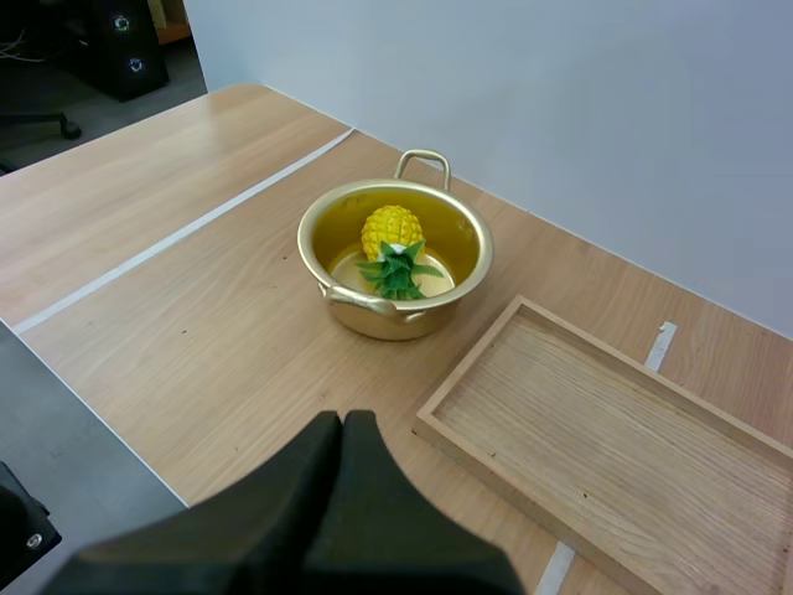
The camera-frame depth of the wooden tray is 34.2 cm.
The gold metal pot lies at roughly 45.6 cm from the camera.
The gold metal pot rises 9.1 cm from the table.
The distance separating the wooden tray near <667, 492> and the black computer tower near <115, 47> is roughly 240.1 cm.
